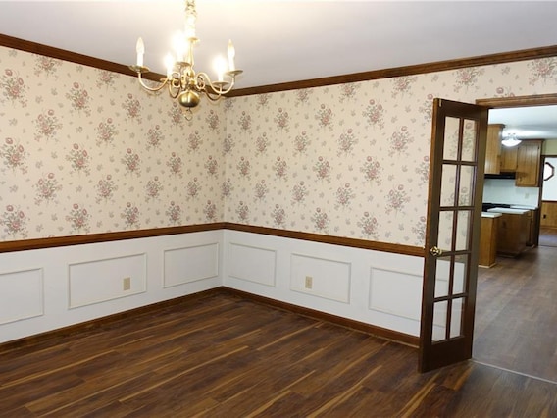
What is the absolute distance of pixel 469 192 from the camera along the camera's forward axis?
338cm

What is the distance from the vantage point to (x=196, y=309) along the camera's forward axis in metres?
4.50

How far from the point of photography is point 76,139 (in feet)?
11.9

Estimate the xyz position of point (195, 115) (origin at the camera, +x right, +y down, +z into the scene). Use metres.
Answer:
(-0.94, -1.06, 4.71)

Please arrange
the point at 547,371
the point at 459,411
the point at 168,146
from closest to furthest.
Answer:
the point at 459,411 < the point at 547,371 < the point at 168,146

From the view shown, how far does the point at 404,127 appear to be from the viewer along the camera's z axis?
3780 mm

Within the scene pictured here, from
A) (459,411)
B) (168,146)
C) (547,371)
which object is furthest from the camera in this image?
(168,146)

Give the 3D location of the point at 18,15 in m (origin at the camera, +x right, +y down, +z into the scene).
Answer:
(-1.69, -1.25, 2.66)

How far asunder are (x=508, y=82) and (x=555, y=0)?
105 centimetres

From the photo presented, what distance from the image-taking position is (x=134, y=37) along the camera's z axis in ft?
10.0

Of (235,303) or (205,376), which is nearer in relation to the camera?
(205,376)

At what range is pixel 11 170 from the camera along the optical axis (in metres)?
3.23

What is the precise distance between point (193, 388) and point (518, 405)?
2158mm

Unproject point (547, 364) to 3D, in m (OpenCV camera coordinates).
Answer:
(2.16, 1.25, 3.43)

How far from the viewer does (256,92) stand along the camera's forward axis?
478cm

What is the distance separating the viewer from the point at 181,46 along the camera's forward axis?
203cm

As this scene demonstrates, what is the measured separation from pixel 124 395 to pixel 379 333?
91.0 inches

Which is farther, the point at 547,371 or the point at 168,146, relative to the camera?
the point at 168,146

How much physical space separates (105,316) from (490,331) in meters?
3.74

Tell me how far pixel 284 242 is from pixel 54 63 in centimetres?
279

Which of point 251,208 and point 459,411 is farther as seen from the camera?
point 251,208

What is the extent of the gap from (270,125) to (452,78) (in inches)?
77.0

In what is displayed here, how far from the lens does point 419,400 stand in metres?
2.82
